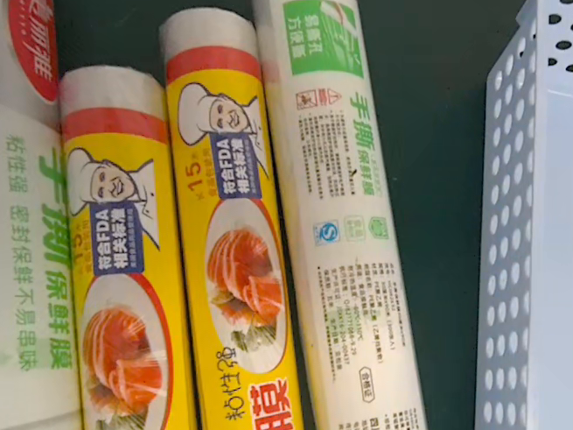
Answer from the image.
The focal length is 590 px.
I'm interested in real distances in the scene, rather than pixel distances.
point column 439, row 264 distance from point column 339, row 58: 0.102 m
point column 439, row 264 distance from viewpoint: 0.292 m
distance from camera to point column 480, row 327: 0.280 m
